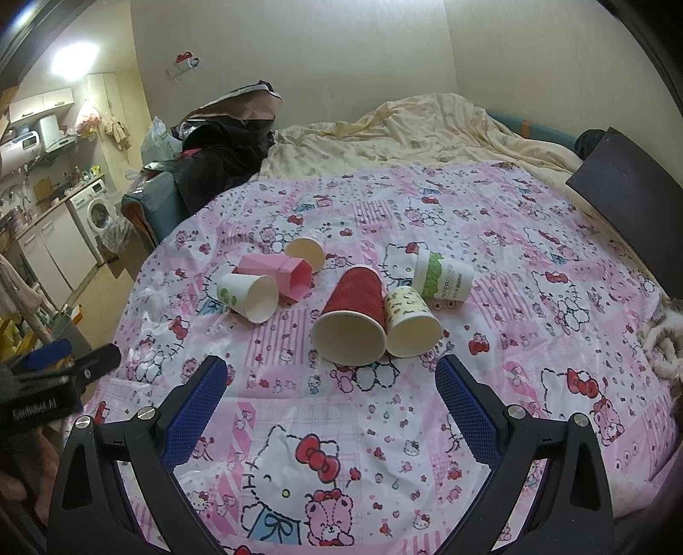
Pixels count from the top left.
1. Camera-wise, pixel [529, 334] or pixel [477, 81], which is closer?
It looks like pixel [529, 334] is nearer.
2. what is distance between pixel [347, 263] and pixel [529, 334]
Around 31.6 centimeters.
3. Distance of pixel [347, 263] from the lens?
Maybe 45.6 centimeters.
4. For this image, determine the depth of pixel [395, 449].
About 21.5 centimeters.
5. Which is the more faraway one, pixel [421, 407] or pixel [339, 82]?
Pixel [339, 82], by depth.
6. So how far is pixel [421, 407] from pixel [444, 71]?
I'd say 185.8 centimeters.
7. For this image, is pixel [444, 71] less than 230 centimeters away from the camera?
yes
